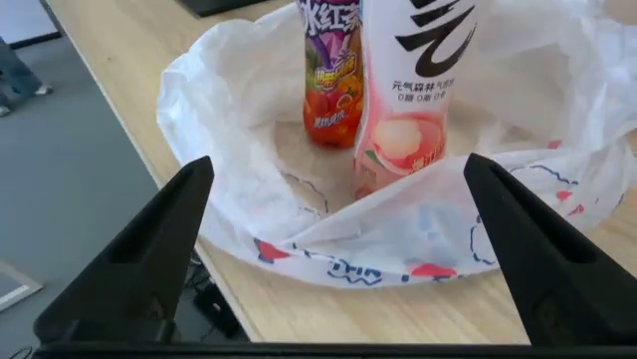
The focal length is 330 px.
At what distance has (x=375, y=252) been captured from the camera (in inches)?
7.67

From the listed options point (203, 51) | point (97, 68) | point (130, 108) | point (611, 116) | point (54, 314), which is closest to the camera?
point (54, 314)

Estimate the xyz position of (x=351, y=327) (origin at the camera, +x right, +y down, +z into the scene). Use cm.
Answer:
(2.1, 9.2, 20.0)

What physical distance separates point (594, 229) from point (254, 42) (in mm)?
309

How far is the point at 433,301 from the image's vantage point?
206 millimetres

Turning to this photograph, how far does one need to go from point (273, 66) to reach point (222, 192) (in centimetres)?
16.7

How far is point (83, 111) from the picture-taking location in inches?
79.88

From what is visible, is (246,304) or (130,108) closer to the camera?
(246,304)

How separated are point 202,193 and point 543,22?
274mm

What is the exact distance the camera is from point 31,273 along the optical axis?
4.196 feet

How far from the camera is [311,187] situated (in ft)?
0.884

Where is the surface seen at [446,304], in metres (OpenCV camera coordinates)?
(0.081, 0.079, 0.204)

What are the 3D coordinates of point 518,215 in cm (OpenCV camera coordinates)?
(5.6, 1.0, 9.0)

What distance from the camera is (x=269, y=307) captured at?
214mm

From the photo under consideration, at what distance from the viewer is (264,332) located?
0.205 m

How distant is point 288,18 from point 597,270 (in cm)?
30.0

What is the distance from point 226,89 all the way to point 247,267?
131mm

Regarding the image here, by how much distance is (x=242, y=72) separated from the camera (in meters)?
0.295

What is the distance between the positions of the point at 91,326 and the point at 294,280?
0.171 m

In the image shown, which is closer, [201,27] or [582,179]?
[582,179]

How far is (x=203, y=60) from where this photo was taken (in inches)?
9.12

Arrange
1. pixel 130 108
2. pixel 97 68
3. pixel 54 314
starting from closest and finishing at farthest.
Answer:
pixel 54 314 < pixel 130 108 < pixel 97 68

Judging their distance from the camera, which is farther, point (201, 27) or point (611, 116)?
point (201, 27)
